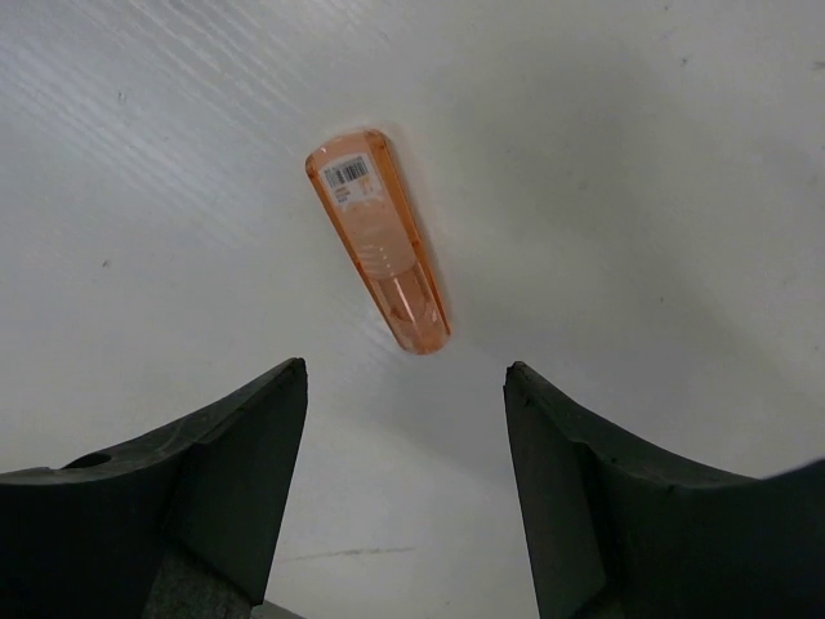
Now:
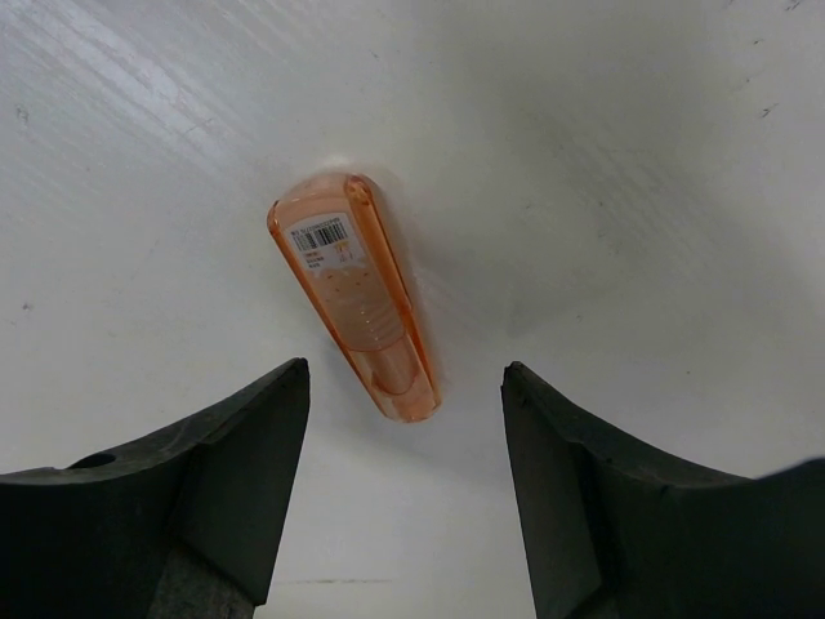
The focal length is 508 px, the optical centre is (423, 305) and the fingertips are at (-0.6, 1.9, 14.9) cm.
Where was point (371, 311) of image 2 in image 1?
[389, 239]
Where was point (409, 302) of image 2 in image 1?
[418, 236]
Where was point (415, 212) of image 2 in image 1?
[421, 159]
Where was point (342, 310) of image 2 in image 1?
[365, 240]
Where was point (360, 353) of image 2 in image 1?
[380, 283]
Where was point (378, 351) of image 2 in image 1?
[394, 278]
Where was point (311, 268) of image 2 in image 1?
[339, 203]
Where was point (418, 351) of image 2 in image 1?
[428, 281]
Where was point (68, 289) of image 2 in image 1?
[142, 246]
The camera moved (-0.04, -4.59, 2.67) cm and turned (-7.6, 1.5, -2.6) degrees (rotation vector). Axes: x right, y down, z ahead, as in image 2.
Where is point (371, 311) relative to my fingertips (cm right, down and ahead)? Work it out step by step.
Same point in image 1: (389, 239)
Lens distortion: small
Corrected for the turn = (389, 239) rotated by (7.6, -1.5, 2.6) degrees = (379, 167)
Parallax in y = 167 − 311 = -144 px
Pixels from centre = 167 − 305 = -138 px
Depth = (focal length × move down − pixels from centre × move ahead) / parallax = (508 × (-4.59) − (-138) × 2.67) / (-144) = (-2331.72 − (-368.46)) / (-144) = -1963.26 / (-144) = 13.6 cm
Right of the camera = (x − centre x) × depth / focal length = (371 − 423) × 13.6 / 508 = -1.4 cm
Down from the camera = (y − centre y) × depth / focal length = (311 − 305) × 13.6 / 508 = 0.2 cm
From the fingertips = (right, down, depth) − fingertips = (-1.4, 0.2, 13.6) − (-0.6, 1.9, 14.9) = (-0.8, -1.7, -1.3) cm
Between the fingers? no
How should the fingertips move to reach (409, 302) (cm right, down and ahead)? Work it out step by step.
Same point in image 1: (418, 236)
Lens distortion: small
Corrected for the turn = (418, 236) rotated by (7.6, -1.5, 2.6) degrees = (409, 165)
Parallax in y = 165 − 302 = -137 px
Pixels from centre = 165 − 305 = -140 px
Depth = (focal length × move down − pixels from centre × move ahead) / parallax = (508 × (-4.59) − (-140) × 2.67) / (-137) = (-2331.72 − (-373.8)) / (-137) = -1957.92 / (-137) = 14.3 cm
Right of the camera = (x − centre x) × depth / focal length = (409 − 423) × 14.3 / 508 = -0.4 cm
Down from the camera = (y − centre y) × depth / focal length = (302 − 305) × 14.3 / 508 = -0.1 cm
From the fingertips = (right, down, depth) − fingertips = (-0.4, -0.1, 14.3) − (-0.6, 1.9, 14.9) = (0.2, -2.0, -0.6) cm
Between the fingers? maybe
